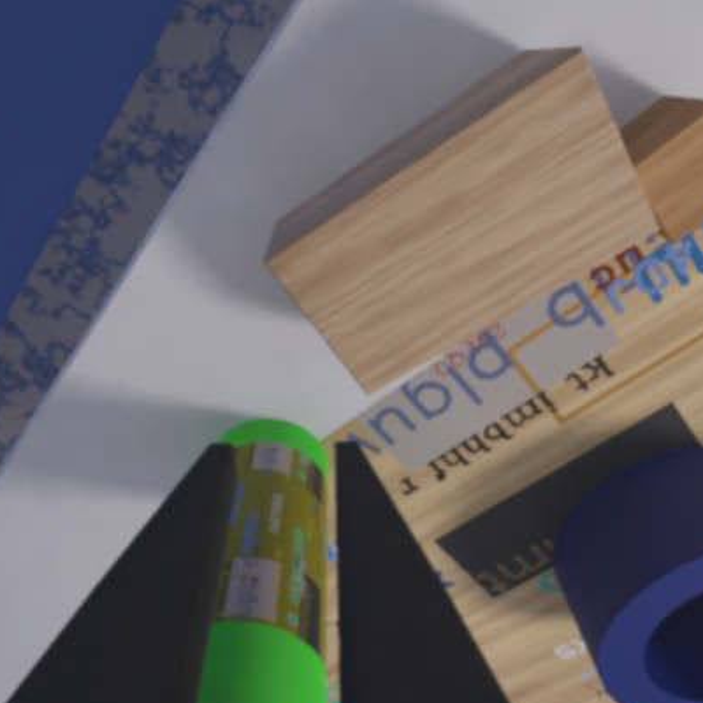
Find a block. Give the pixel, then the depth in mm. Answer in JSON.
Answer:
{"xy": [463, 218], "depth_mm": 138}

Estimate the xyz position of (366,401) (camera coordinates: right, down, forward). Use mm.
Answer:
(6, 19, 215)

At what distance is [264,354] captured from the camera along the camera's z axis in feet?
0.668

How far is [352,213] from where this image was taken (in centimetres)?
13.7

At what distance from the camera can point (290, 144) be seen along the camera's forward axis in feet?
0.550

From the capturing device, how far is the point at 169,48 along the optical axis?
3.118 ft

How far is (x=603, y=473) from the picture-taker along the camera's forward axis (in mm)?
237

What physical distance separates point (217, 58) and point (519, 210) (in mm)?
1006

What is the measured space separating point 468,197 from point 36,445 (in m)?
0.194

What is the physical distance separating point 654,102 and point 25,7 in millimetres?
595

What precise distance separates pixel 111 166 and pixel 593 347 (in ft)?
3.530

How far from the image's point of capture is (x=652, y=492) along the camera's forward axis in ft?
0.721

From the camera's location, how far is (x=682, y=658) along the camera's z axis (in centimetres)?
25.0

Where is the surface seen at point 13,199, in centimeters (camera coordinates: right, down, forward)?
(-50.6, -22.9, 79.4)

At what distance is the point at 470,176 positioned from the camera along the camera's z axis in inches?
5.24

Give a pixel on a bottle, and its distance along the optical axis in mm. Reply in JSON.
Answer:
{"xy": [266, 633], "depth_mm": 141}
